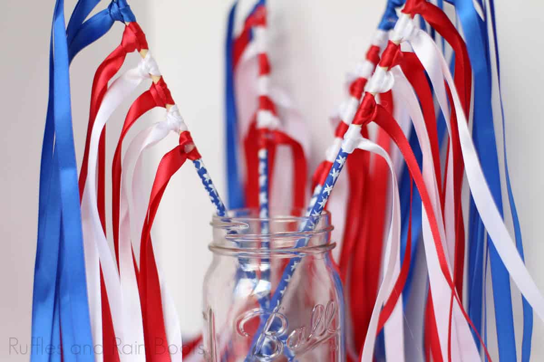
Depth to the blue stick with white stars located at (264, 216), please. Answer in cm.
50 cm

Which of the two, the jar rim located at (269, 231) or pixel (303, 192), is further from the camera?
Pixel (303, 192)

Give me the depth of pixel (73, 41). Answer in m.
0.43 m

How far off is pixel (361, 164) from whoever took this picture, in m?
0.49 m

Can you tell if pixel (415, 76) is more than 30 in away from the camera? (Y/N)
N

